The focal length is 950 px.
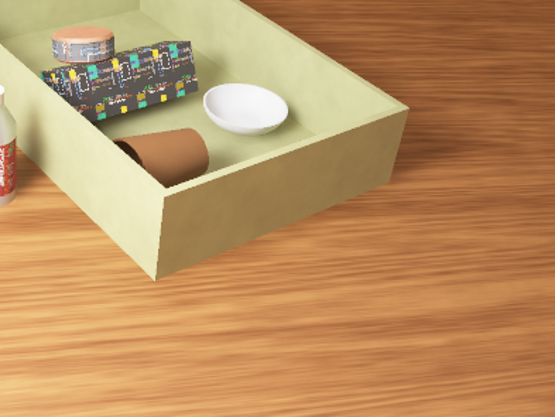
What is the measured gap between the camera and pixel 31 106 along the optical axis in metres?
1.187

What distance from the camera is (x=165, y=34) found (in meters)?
1.575

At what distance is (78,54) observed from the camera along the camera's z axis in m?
1.264

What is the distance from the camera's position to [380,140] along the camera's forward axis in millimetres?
1251

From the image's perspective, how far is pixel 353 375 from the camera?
101.5cm

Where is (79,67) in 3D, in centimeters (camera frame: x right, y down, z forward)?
(-26.7, -19.1, 126.9)

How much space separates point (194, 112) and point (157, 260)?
0.380 metres

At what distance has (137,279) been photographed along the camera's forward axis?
108.2 cm

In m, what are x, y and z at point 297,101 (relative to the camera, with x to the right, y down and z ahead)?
(0.029, -0.158, 1.400)

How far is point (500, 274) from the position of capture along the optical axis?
3.926 feet

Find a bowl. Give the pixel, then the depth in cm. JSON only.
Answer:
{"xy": [245, 109], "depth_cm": 140.9}

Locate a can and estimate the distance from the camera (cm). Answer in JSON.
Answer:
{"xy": [84, 45], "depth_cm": 126.0}

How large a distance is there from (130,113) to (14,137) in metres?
0.271

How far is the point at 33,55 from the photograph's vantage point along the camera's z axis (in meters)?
1.450
